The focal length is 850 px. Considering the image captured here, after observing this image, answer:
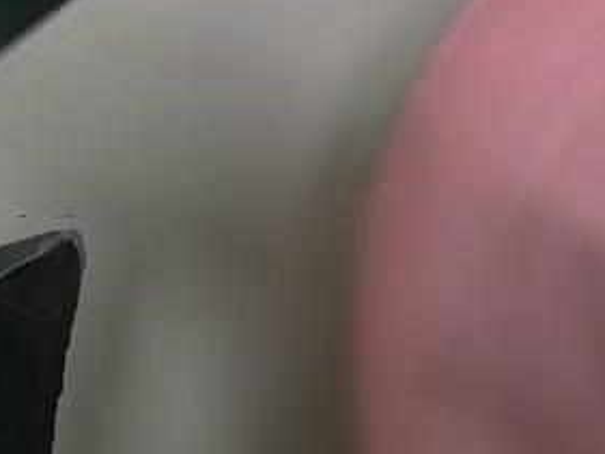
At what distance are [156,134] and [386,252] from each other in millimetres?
50

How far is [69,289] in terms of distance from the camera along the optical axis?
3.80 inches

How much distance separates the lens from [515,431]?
0.392 feet

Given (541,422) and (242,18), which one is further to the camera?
(242,18)

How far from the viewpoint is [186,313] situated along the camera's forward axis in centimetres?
13.9

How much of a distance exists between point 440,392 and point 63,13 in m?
0.11

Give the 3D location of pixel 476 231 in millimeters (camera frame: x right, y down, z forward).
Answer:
(29, 1, 140)

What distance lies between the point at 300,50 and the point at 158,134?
1.31 inches

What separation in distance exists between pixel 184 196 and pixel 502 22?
0.216 feet

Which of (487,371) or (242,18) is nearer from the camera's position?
(487,371)

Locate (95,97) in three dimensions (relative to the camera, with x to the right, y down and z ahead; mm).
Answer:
(-39, -25, 160)

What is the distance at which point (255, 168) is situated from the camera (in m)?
0.15

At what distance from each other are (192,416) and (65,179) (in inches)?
1.94

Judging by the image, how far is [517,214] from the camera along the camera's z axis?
5.60 inches

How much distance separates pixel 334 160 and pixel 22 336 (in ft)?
0.27

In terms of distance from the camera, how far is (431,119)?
150 mm

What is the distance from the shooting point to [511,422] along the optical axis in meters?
0.12

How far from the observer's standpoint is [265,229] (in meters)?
0.15

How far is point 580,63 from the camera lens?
15.6cm

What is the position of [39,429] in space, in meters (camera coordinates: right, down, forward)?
(-0.026, 0.020, 0.086)
